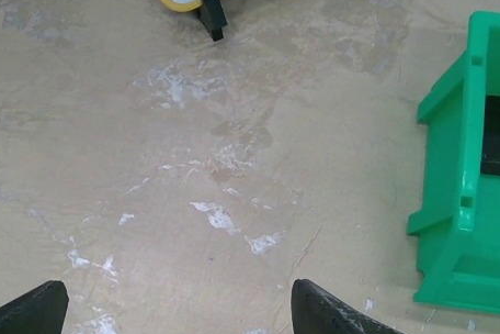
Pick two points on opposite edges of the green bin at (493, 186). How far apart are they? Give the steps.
True span: about 18.6 cm
Edges: (476, 12), (476, 310)
Span in the image = 310 - 12 = 298 px
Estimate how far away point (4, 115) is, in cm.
36.1
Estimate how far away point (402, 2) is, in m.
0.35
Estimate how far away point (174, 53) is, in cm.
36.1
